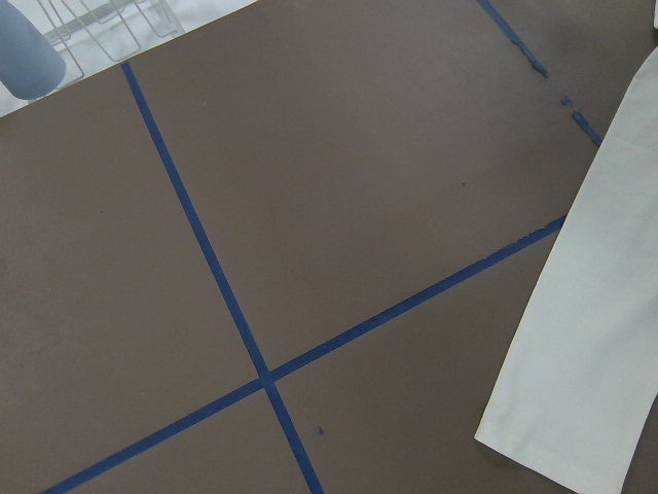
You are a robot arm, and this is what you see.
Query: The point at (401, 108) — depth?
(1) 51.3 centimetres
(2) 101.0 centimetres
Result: 1
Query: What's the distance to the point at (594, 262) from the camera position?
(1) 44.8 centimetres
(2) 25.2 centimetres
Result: 1
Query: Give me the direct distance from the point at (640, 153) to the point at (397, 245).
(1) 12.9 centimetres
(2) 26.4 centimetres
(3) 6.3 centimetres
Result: 2
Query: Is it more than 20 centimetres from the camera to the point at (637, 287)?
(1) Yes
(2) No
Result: 1
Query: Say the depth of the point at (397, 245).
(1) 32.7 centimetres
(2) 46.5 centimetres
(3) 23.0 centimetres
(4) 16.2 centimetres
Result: 2
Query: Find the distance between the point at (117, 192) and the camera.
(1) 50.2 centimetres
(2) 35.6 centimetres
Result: 1
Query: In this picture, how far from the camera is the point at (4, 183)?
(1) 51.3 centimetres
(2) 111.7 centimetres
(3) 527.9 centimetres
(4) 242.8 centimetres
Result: 1
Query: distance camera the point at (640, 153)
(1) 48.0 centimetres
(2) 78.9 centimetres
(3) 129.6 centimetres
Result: 1
